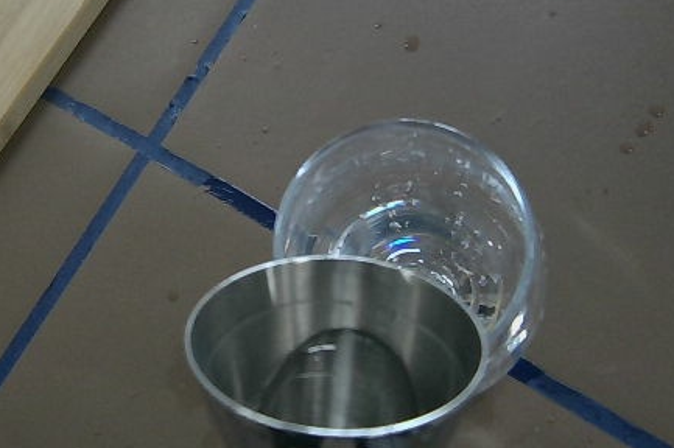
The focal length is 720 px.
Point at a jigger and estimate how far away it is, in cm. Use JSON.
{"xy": [335, 364], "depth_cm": 19.2}
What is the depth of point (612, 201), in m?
0.35
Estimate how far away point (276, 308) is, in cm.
19.4
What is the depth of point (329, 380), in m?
0.19
